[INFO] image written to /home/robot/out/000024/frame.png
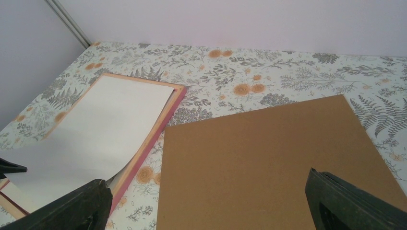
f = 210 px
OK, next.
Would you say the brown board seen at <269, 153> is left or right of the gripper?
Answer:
right
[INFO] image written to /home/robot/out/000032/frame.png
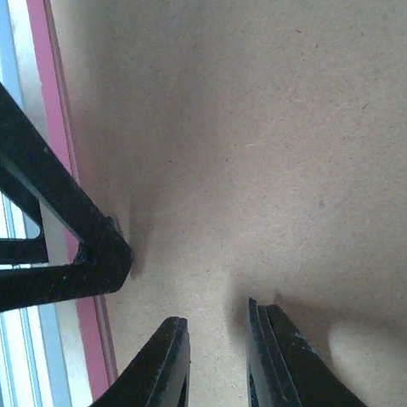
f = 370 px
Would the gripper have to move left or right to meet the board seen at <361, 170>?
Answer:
right
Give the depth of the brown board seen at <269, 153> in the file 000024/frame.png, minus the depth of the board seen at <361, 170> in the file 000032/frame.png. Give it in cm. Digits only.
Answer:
31.7
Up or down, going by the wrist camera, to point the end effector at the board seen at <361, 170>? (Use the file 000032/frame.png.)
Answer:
up
